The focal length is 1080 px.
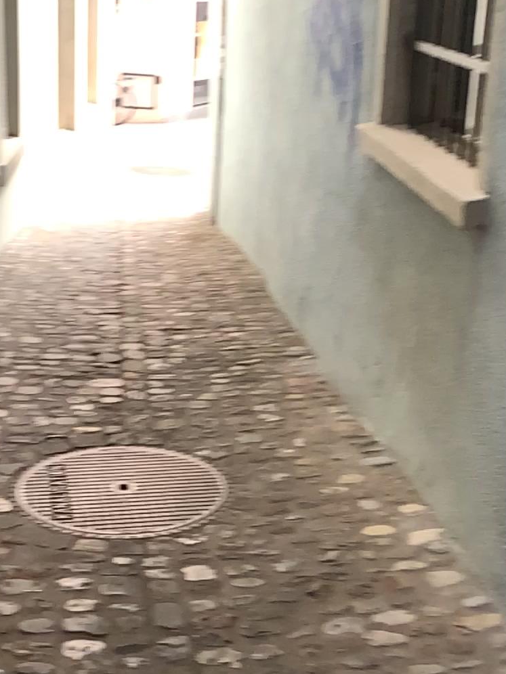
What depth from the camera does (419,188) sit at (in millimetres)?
3146

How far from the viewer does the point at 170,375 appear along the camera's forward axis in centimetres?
471

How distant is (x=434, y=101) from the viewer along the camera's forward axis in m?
3.92

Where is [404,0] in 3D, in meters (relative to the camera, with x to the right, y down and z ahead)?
(0.58, -1.29, 4.04)

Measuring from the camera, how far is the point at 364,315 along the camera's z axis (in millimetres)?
4190

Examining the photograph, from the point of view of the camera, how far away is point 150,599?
2915 mm

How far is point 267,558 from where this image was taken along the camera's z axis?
3143mm

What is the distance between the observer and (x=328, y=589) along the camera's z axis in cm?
298

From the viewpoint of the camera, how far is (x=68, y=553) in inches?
123

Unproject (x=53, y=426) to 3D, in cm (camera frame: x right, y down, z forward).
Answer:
(-74, 33, 406)

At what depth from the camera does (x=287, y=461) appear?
3.83 metres

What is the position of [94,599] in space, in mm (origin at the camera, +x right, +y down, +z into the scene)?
(-413, 682, 2900)
